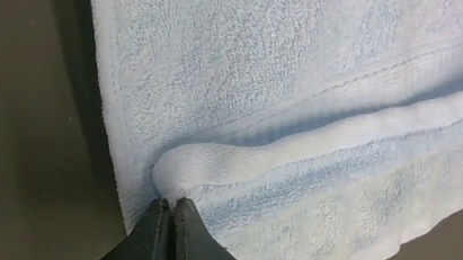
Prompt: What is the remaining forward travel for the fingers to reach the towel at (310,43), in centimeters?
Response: 6.2 centimeters

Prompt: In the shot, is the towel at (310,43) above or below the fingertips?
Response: Above

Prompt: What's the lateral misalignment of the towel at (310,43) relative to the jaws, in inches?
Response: Right: 2.1 inches

